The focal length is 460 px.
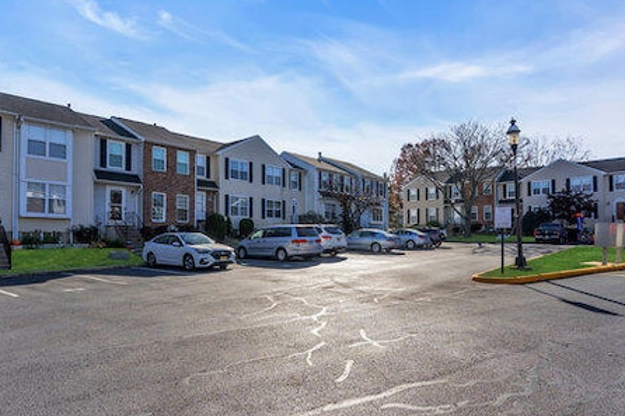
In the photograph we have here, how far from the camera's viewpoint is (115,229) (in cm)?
2573

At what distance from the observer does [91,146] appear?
25.8 meters

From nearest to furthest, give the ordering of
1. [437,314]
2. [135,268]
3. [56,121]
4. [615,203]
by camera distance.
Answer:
[437,314], [135,268], [56,121], [615,203]

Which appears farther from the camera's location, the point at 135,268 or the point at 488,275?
the point at 135,268

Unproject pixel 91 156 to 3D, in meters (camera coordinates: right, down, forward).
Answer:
(-12.49, -2.91, 25.75)

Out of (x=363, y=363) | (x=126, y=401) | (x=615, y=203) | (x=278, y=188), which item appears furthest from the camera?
(x=615, y=203)

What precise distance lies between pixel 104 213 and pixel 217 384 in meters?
24.1

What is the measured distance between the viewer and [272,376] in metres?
5.30

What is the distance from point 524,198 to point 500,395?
2258 inches

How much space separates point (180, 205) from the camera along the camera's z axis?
3022 cm

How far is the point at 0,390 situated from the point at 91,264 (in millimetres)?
14784

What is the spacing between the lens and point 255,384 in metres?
5.01

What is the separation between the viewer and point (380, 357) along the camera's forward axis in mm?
6047

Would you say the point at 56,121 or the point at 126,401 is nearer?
the point at 126,401

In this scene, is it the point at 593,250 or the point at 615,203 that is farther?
the point at 615,203

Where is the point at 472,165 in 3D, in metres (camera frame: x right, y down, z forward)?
(16.48, -4.25, 48.08)

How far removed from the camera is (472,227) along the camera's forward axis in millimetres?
60749

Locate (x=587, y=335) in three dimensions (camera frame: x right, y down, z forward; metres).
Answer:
(4.40, 2.05, 7.39)

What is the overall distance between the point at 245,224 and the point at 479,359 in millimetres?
29120

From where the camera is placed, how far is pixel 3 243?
17540mm

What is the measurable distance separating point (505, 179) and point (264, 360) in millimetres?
58366

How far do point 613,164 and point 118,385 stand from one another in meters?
60.7

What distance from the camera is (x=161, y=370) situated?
5469mm
